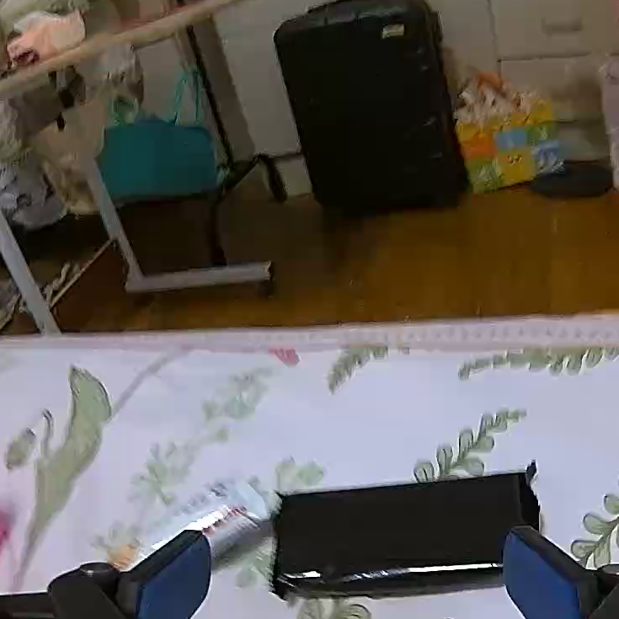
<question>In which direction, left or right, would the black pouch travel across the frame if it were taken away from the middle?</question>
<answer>right</answer>
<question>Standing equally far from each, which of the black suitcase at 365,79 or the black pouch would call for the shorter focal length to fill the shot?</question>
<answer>the black suitcase</answer>
